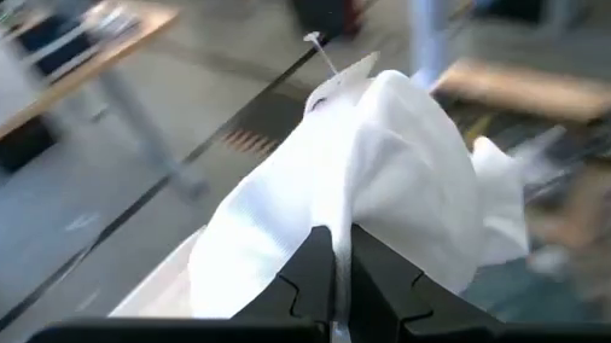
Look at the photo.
[INFO] the spot at (605, 312) distance to camera: 48 centimeters
[INFO] the white garment @ (332, 222) depth estimate: 11 centimeters
[INFO] the spot at (591, 215) camera range: 58 centimeters
[INFO] distance from the spot at (169, 331) to the white garment @ (332, 222): 7 centimeters
[INFO] the spot at (560, 271) observed depth: 51 centimeters
[INFO] the spot at (326, 46) z-depth: 260 centimeters
[INFO] the spot at (605, 312) → the spot at (326, 46) length: 235 centimeters
